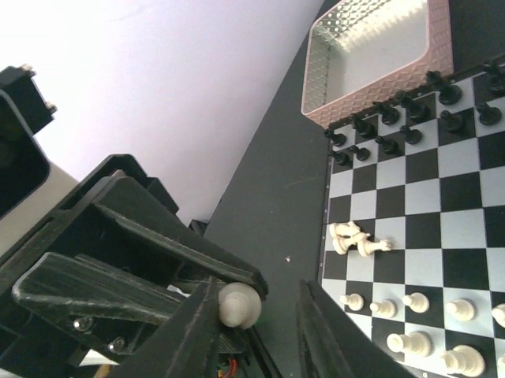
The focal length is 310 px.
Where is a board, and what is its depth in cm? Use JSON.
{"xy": [432, 197], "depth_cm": 27.8}
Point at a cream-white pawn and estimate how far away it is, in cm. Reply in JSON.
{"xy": [416, 301], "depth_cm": 25.1}
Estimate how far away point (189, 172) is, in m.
0.666
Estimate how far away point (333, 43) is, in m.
0.488
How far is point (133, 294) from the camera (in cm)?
10.4
